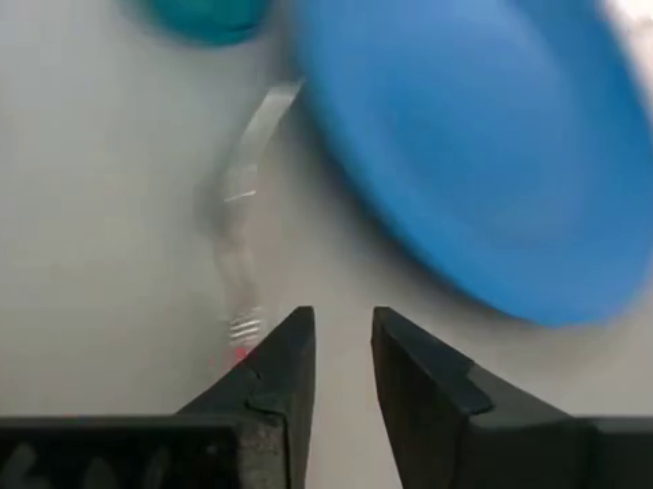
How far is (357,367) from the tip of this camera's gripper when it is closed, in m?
0.054

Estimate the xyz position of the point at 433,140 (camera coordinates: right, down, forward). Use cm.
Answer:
(4.5, -4.4, 19.1)

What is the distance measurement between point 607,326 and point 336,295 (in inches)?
6.14

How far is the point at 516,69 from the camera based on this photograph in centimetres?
23.3

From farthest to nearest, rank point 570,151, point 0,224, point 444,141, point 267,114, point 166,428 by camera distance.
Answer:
1. point 570,151
2. point 444,141
3. point 267,114
4. point 0,224
5. point 166,428

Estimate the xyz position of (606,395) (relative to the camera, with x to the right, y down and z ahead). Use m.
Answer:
(0.134, 0.073, 0.216)

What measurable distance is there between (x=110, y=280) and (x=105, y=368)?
25mm

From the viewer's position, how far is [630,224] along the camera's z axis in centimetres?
24.3

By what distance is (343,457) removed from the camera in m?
0.148

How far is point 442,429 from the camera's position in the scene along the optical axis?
63mm

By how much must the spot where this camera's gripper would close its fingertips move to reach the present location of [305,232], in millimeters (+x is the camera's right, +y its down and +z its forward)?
(-12, -24, 50)

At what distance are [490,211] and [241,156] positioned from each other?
0.113m

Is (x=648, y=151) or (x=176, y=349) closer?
(x=176, y=349)

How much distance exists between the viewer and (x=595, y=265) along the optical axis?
0.722 ft

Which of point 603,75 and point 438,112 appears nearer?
point 438,112

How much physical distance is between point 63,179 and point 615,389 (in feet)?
0.837

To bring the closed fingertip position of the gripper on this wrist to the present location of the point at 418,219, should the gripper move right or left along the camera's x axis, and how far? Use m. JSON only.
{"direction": "right", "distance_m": 0.028}

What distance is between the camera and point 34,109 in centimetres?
12.7

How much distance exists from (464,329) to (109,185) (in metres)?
0.145

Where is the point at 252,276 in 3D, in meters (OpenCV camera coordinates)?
(-0.025, 0.011, 0.147)

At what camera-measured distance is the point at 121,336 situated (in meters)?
0.125

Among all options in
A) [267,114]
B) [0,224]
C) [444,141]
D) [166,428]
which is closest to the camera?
[166,428]

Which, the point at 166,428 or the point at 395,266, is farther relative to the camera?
the point at 395,266

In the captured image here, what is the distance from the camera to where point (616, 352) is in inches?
8.94

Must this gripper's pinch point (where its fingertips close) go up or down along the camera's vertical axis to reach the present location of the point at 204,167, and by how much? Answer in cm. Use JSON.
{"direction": "up", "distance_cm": 4.6}

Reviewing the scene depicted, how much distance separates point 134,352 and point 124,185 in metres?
0.051

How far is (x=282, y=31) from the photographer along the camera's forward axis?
0.573 ft
